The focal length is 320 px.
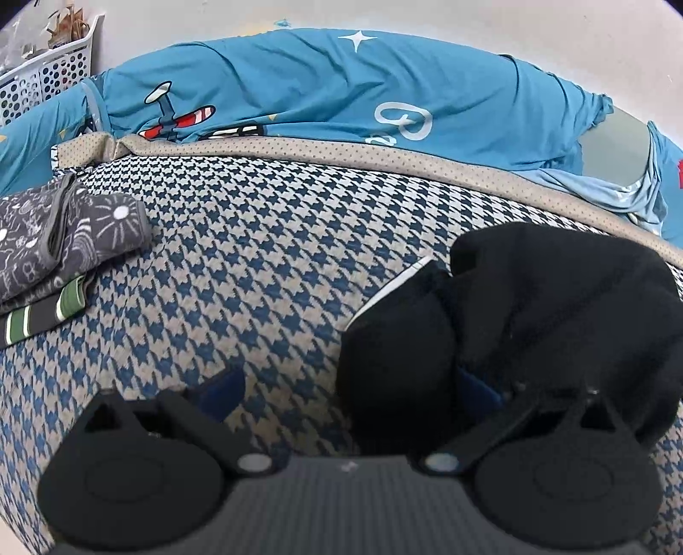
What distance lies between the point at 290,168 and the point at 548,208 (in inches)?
13.11

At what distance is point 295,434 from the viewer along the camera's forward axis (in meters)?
0.174

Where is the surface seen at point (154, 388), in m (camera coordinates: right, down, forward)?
(-0.133, 0.064, 0.182)

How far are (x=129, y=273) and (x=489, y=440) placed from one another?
1.028ft

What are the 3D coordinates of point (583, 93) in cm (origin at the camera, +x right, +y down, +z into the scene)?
(32.4, -27.6, 27.9)

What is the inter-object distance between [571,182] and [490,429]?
1.331ft

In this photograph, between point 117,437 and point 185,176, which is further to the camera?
point 185,176

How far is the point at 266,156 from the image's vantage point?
39.1 centimetres

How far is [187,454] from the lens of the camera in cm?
6.4

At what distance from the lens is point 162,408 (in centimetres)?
8.8

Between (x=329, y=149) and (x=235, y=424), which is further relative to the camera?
(x=329, y=149)

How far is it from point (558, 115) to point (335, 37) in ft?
1.024

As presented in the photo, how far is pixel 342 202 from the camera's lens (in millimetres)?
321

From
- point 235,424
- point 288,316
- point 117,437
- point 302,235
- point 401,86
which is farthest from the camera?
point 401,86

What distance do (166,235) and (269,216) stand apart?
111 mm

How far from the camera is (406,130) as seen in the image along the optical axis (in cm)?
36.7

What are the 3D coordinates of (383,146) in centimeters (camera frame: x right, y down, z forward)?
(4.3, -18.5, 36.7)

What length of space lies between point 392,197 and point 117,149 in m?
0.504

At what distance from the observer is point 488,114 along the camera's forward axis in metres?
0.330

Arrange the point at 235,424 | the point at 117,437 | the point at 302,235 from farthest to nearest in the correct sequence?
the point at 302,235 → the point at 235,424 → the point at 117,437

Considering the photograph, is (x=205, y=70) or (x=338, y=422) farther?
(x=205, y=70)

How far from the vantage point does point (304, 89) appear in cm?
36.1

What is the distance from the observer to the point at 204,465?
0.060m
